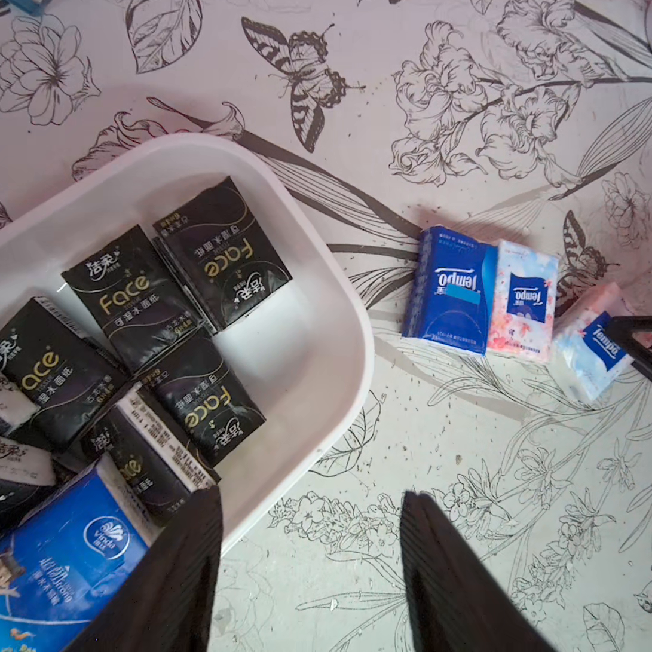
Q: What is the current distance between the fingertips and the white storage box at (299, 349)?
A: 167 millimeters.
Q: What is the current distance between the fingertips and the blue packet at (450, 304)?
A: 189 millimeters.
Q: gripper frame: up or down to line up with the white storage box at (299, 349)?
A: Down.
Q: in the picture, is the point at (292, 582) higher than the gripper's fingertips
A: No.
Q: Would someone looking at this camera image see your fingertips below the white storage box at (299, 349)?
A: Yes.
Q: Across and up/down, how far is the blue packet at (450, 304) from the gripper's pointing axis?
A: Right: 87 millimeters; down: 38 millimeters.
